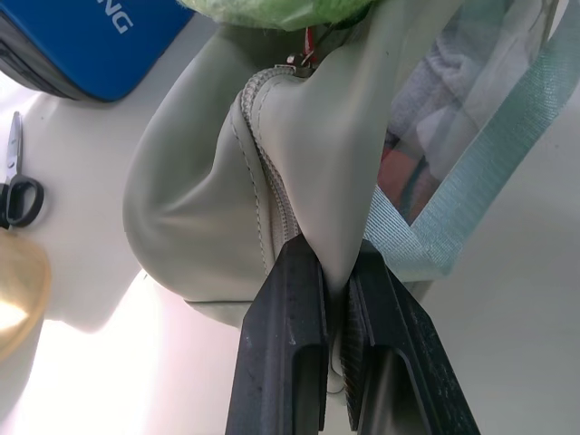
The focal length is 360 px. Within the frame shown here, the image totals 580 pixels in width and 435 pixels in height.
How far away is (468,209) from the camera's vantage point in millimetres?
111

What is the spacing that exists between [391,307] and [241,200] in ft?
0.18

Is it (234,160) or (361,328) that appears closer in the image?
(361,328)

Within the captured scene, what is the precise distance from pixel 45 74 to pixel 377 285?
1.171 ft

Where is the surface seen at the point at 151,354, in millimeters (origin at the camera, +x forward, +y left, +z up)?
(229, 88, -88)

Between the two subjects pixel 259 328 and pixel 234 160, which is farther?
pixel 234 160

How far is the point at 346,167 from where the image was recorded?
7.0 centimetres

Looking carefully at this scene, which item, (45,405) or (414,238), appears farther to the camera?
(45,405)

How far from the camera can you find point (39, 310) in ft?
0.87

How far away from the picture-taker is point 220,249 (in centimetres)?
11.3

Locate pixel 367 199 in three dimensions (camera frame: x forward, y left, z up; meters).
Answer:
(0.074, -0.016, 0.004)

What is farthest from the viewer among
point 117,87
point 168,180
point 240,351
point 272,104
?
point 117,87

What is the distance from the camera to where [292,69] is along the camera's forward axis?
3.79 inches

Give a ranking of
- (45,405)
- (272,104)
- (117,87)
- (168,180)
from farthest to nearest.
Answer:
1. (117,87)
2. (45,405)
3. (168,180)
4. (272,104)

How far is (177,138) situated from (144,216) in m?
0.03

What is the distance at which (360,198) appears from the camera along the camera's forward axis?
0.07 m

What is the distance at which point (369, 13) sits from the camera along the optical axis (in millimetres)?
78

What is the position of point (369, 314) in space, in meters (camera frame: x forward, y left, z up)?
(0.064, -0.014, -0.017)

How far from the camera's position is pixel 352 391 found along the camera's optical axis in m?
0.07

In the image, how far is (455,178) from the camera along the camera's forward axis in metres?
0.12

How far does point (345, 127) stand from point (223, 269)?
0.07 meters

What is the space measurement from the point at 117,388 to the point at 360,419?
211mm
